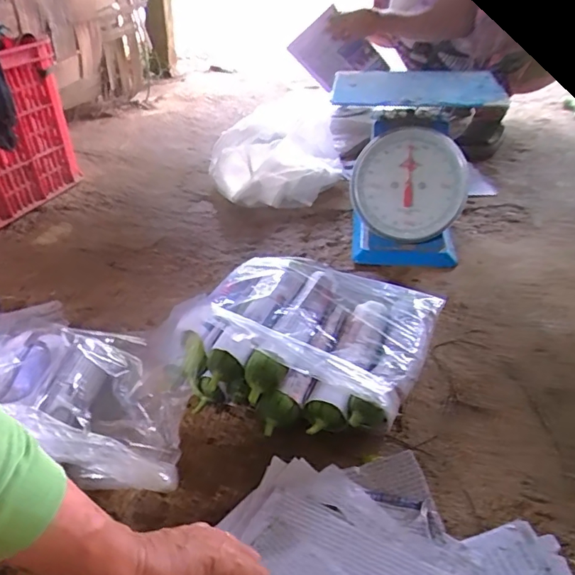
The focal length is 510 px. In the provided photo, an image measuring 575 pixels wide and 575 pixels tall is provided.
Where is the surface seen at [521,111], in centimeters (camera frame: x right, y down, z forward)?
(79.0, -59.3, 172.1)

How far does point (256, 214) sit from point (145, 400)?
1.981 ft

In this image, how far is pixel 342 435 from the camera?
2.088 feet

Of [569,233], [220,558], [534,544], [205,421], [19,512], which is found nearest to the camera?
[19,512]

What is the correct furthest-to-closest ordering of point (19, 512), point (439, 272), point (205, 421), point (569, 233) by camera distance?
point (569, 233)
point (439, 272)
point (205, 421)
point (19, 512)

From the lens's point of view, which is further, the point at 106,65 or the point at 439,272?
the point at 106,65

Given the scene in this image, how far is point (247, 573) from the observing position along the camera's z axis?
410 mm

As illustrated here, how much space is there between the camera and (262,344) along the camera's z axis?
634 mm

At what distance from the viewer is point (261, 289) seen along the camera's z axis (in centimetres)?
72.1

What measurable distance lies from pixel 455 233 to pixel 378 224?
194 mm

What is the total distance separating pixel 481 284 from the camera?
2.903ft

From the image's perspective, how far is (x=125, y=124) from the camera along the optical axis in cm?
184.9

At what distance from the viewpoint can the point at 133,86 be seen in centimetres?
201.1

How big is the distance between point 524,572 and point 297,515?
9.00 inches

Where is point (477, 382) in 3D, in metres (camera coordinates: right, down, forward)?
(0.259, 0.130, 0.694)

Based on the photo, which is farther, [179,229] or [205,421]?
[179,229]

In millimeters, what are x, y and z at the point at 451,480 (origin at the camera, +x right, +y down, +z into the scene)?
(187, 220, 582)

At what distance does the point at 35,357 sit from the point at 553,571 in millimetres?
669

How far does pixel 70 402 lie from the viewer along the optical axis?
63.7cm

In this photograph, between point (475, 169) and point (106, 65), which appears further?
point (106, 65)

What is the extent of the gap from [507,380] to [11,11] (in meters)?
1.57

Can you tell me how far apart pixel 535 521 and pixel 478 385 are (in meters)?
0.19

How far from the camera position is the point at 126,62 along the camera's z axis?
1895mm
